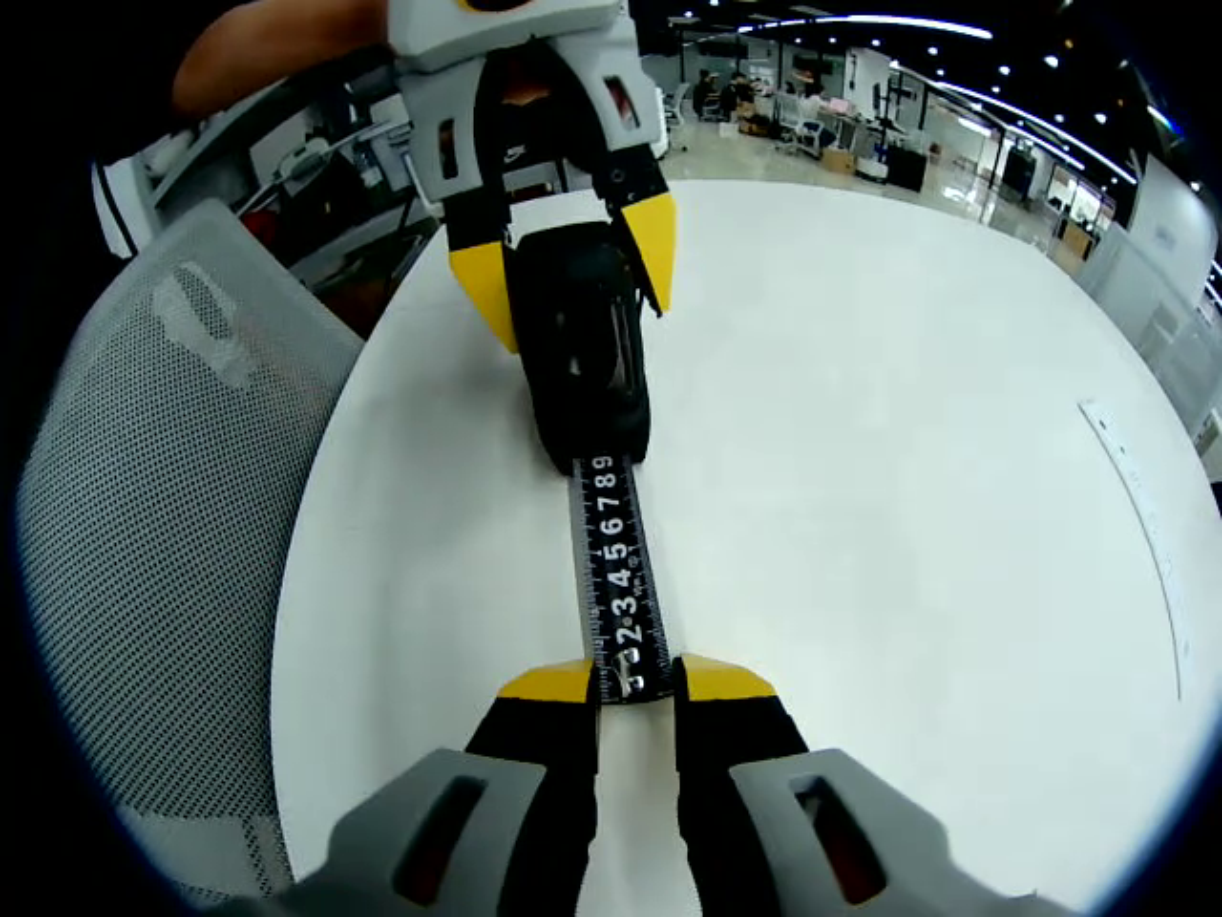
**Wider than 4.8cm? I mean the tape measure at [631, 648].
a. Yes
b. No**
b

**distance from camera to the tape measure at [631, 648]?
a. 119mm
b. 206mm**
a

